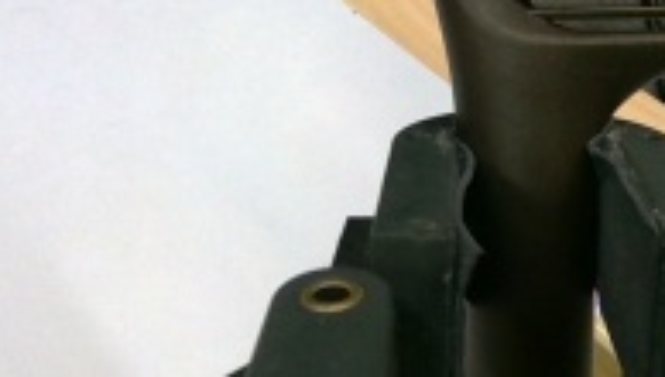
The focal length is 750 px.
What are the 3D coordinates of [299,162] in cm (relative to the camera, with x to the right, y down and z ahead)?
(-1.3, -1.2, 33.2)

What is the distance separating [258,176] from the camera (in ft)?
1.075

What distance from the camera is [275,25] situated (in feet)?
1.295

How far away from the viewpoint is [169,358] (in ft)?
0.904

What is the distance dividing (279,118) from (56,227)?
10.1 centimetres

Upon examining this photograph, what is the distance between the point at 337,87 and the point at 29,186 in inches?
5.39

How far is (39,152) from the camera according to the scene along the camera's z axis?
34.1 centimetres

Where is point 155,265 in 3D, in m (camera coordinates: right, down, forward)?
(-0.065, 0.029, 0.301)

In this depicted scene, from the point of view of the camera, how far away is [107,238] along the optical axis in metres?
0.310

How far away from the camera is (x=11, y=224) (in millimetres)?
316

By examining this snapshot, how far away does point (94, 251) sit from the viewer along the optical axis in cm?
30.6

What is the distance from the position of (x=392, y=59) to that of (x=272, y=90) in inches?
2.44

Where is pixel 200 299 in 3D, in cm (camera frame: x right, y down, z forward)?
(-4.6, 4.0, 28.9)

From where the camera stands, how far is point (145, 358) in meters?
0.276

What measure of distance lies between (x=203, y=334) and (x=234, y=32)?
172 mm

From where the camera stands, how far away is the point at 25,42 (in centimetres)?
38.8
